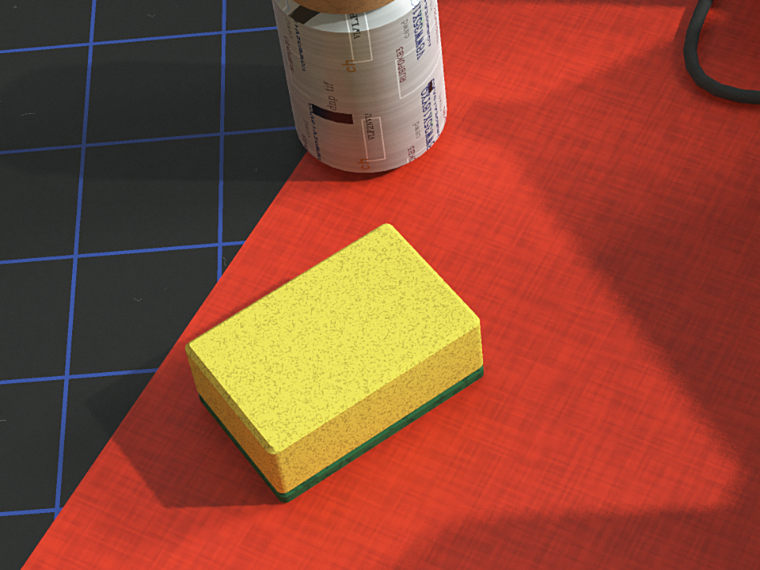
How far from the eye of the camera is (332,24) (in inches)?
28.94

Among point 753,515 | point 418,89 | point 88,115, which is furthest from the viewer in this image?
point 88,115

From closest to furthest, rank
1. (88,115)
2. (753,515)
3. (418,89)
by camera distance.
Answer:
(753,515) < (418,89) < (88,115)

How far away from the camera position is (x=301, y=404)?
2.293 ft

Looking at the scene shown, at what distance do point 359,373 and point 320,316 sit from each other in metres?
0.030

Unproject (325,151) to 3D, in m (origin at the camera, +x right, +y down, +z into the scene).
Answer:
(-0.022, -0.054, 0.798)

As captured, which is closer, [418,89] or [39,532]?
[39,532]

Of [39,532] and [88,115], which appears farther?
[88,115]

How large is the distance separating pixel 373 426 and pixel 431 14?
0.162 meters

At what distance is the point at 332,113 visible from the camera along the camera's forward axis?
77.5cm

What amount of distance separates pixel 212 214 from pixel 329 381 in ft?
0.420

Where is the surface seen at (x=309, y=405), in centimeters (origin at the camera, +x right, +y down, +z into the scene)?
(-2.5, 4.3, 69.8)

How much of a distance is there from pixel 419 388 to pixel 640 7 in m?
0.227

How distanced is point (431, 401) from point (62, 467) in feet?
0.462

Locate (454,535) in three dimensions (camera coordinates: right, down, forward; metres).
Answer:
(0.027, 0.090, 0.704)

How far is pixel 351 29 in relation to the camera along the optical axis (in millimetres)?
734

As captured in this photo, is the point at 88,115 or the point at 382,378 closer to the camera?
the point at 382,378

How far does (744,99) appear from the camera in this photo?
80.9 centimetres

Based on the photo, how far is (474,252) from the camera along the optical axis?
0.779 m

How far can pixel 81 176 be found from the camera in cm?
82.2

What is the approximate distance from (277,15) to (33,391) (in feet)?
0.568

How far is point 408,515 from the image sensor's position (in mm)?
711

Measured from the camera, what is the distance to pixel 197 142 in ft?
2.713
